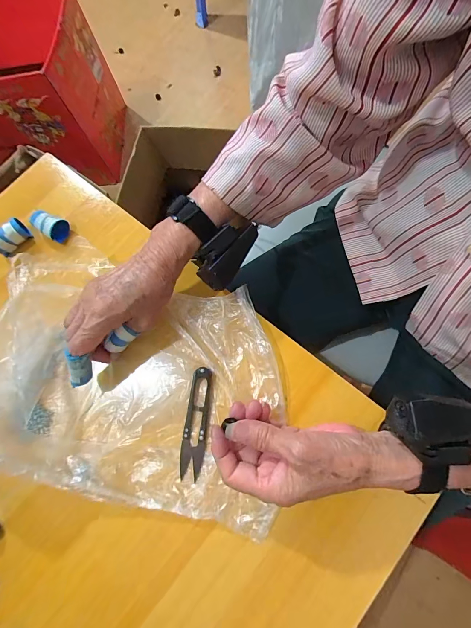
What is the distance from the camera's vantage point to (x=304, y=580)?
10.13 inches

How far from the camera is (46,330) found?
0.32m

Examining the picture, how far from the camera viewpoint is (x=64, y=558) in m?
0.28

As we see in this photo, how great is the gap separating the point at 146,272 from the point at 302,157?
0.17 m

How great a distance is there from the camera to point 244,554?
268 millimetres

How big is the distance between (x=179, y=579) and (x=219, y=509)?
0.220ft

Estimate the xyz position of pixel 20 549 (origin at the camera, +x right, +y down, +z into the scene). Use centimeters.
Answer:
(-19.7, 21.6, 28.2)

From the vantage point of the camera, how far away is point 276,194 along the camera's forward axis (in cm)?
29.4

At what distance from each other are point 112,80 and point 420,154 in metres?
1.07

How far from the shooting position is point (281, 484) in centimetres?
23.2

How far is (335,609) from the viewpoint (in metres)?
0.25

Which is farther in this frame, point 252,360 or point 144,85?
point 144,85

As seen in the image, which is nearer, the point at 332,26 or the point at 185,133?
the point at 332,26

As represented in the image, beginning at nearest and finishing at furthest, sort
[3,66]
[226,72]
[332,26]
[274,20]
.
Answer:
1. [332,26]
2. [274,20]
3. [3,66]
4. [226,72]

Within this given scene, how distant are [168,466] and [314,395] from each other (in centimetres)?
15.5

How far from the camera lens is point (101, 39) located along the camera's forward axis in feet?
3.78

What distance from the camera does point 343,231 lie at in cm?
36.8

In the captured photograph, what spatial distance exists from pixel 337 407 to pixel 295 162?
233 millimetres

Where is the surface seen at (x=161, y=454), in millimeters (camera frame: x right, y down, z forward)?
(-71, 134, 294)

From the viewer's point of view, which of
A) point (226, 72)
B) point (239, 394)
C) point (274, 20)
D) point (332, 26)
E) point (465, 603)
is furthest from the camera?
point (226, 72)

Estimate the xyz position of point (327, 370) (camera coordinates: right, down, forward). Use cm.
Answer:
(9.3, 5.7, 31.0)

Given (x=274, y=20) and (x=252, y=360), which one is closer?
(x=252, y=360)

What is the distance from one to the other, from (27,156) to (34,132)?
0.10m
